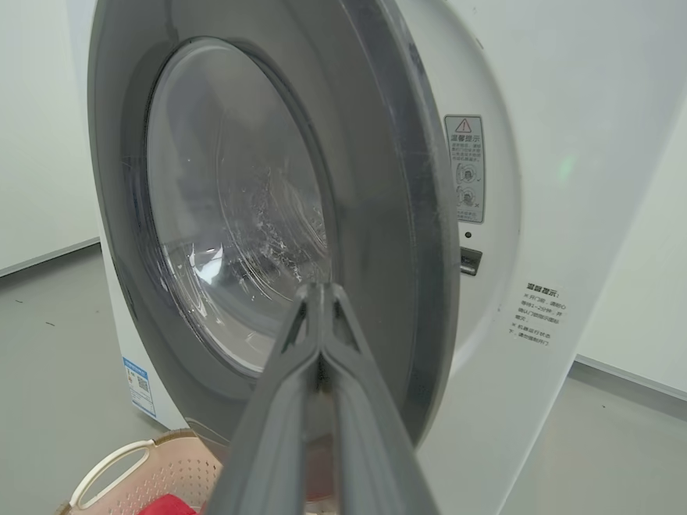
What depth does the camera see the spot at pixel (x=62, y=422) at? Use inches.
about 24.0 inches

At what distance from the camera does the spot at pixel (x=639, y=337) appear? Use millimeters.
about 813 millimeters

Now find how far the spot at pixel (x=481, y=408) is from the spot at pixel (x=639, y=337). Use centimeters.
about 68.3 centimeters

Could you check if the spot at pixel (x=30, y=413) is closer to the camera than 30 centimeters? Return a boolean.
false

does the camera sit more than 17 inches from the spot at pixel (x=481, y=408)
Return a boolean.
false

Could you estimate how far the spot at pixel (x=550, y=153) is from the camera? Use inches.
about 9.6 inches

